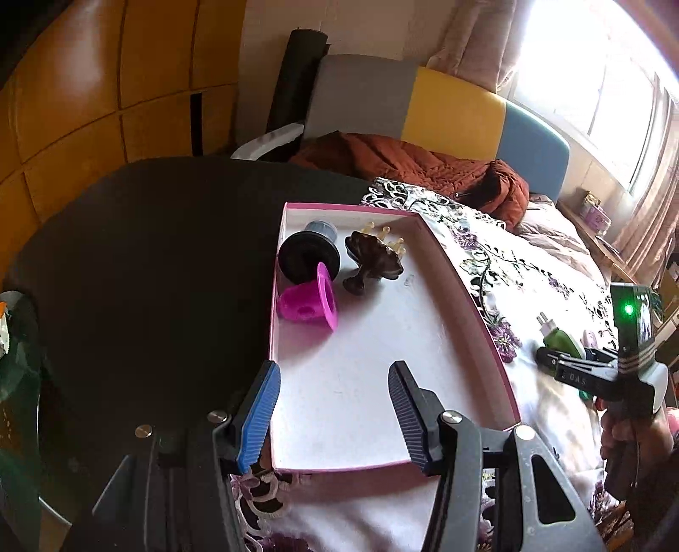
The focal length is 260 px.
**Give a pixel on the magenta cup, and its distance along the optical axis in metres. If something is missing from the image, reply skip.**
(309, 302), 0.206 meters

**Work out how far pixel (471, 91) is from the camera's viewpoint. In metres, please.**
0.665 meters

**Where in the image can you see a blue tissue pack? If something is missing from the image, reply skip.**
skip

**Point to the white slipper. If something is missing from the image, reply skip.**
skip

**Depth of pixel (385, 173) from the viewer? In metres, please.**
0.642 meters

